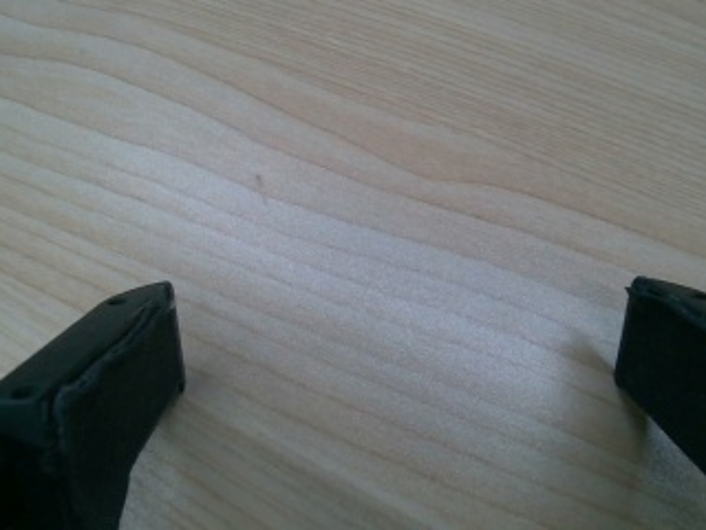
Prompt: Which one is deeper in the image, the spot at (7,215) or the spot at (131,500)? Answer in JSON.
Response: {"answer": "spot at (7,215)"}

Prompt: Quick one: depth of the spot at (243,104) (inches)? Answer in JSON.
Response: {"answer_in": 5.3}

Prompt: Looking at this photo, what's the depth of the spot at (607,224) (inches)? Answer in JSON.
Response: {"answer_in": 4.5}

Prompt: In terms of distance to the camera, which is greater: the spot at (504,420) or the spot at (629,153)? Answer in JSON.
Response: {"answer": "spot at (629,153)"}

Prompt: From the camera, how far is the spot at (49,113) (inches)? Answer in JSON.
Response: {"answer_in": 5.3}

